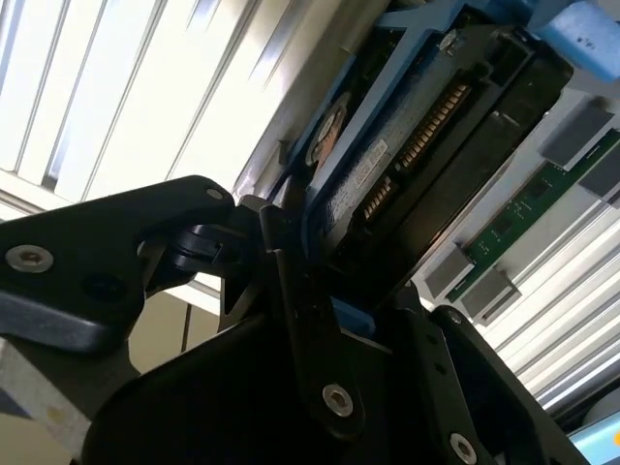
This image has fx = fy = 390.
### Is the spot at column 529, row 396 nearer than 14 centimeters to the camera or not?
Yes.

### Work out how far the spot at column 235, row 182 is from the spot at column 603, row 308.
30.3 centimeters.

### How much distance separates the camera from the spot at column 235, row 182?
24.4 centimeters.

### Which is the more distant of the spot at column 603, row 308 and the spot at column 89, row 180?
The spot at column 603, row 308.

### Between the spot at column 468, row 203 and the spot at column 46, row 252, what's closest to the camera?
The spot at column 46, row 252.

